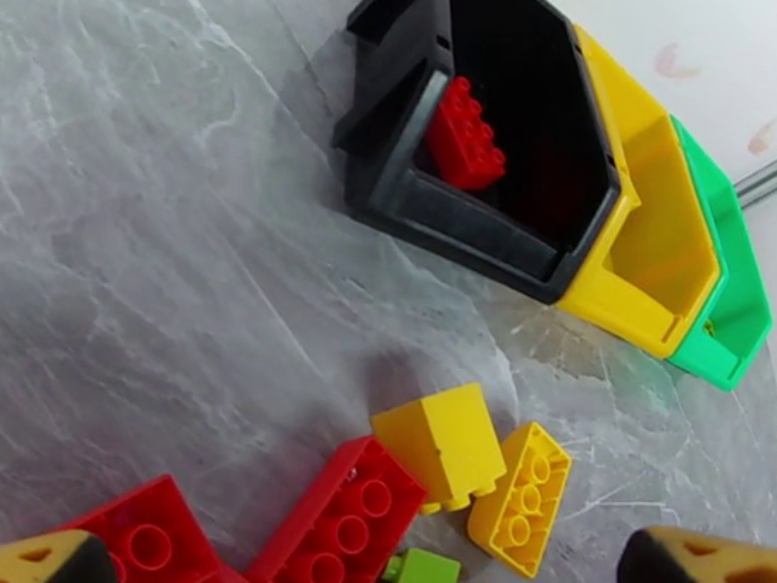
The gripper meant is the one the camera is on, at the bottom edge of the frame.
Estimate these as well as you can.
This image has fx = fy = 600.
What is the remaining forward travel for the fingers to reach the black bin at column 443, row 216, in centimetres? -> Roughly 17.0 cm.
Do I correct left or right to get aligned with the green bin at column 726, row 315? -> Right.
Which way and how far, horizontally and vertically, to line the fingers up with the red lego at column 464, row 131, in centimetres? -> Right by 4.7 cm and up by 1.3 cm.
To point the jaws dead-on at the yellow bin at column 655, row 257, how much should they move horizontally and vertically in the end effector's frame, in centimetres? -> Right by 18.9 cm and down by 7.2 cm.
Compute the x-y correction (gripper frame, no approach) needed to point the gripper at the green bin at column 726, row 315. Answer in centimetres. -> Right by 28.8 cm and down by 13.6 cm.
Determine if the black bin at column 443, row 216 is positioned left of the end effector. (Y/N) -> N.
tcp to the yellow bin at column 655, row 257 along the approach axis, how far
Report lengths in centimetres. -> Roughly 27.3 cm.
